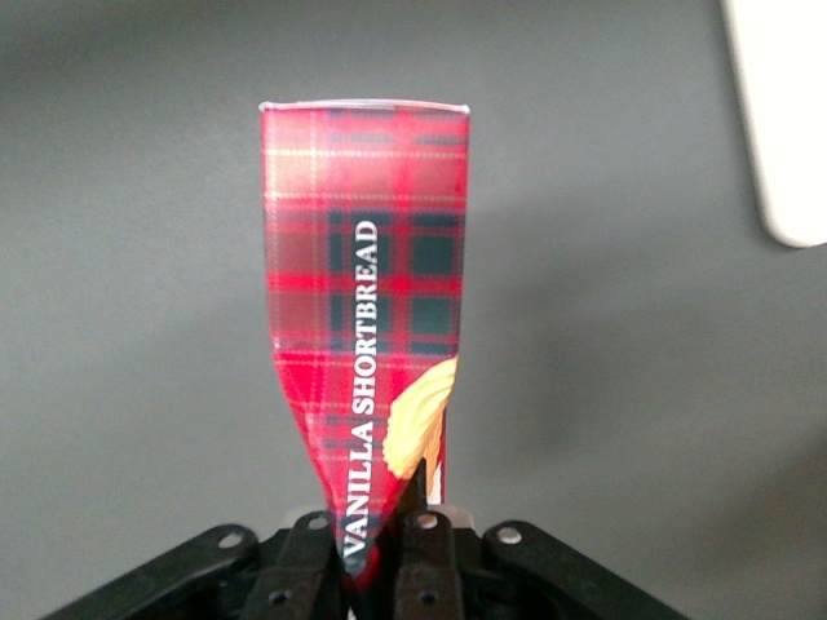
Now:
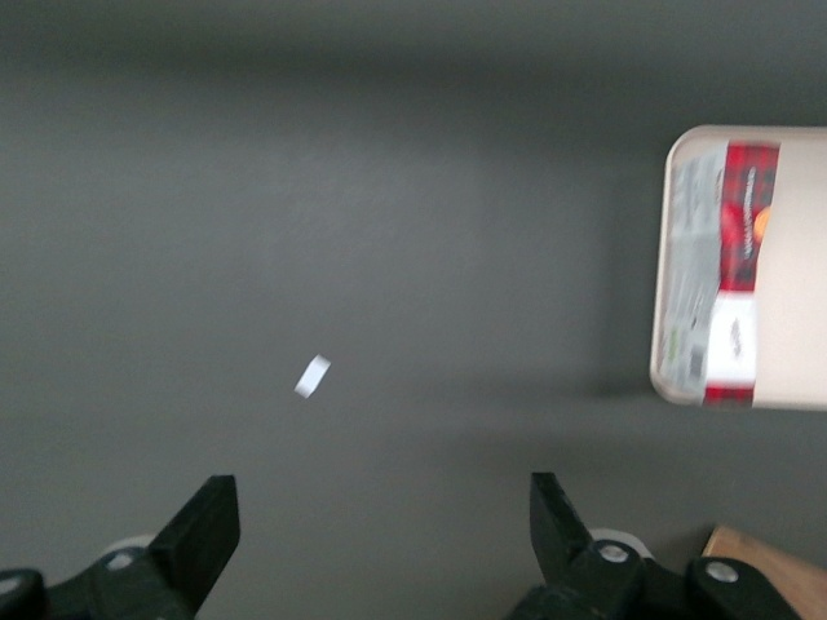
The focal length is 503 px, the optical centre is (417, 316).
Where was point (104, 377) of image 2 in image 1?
[140, 460]
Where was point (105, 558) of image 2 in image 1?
on the gripper
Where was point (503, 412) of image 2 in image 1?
[612, 328]
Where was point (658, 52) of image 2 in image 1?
out of view
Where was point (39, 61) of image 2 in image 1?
out of view
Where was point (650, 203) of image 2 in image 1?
out of view
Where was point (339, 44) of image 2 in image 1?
out of view
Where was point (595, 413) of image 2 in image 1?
[722, 288]
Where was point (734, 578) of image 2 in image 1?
on the gripper
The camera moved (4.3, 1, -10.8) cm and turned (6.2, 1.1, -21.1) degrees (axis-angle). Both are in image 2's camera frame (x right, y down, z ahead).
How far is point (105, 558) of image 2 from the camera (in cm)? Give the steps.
In image 1: it moves with the camera, so can't triangulate
Depth by eye ≈ 10.4 cm
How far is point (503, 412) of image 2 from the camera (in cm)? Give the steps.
In image 1: (612, 328)
Lens distortion: small
Corrected for the turn = (612, 328) rotated by (-6.2, -1.1, 21.1) degrees = (577, 450)
Parallax in x = 577 − 503 = 74 px
Pixels from centre = 577 − 417 = 160 px
Depth = (focal length × move right − pixels from centre × move ahead) / parallax = (503 × 4.3 − 160 × (-10.8)) / 74 = (2162.9 − (-1728)) / 74 = 3890.9 / 74 = 52.6 cm
